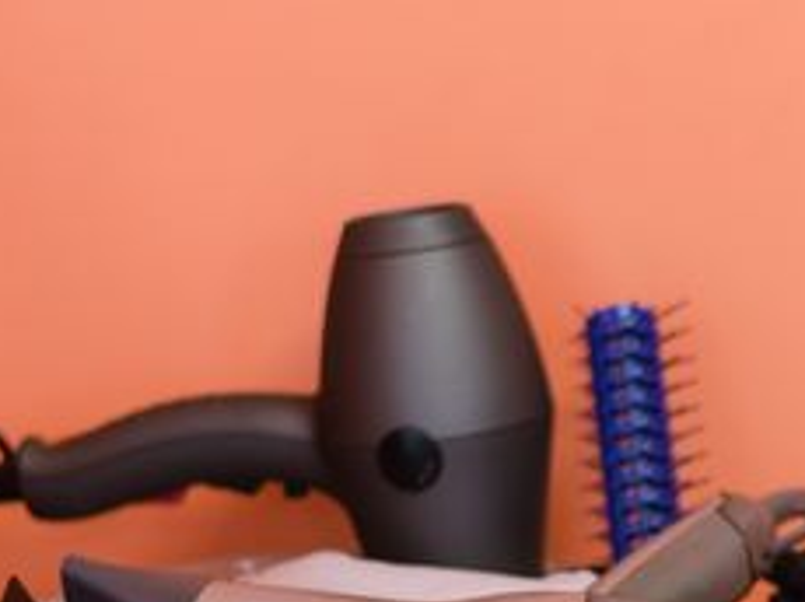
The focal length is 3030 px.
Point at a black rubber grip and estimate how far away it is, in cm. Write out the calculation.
Location: (173, 453)
Endpoints: (22, 481), (313, 432)
Apparent size = √((313 − 22)² + (481 − 432)²) = 295 px
True size ≈ 11.1 cm
Distance from the camera = focal length × true size ÷ apparent size = 3030 × 11.1 ÷ 295 = 114.0 cm
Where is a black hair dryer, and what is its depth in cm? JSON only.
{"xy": [365, 421], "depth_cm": 109.2}
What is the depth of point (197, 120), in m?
1.276
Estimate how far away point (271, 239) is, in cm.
128.0
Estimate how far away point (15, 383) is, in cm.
131.6
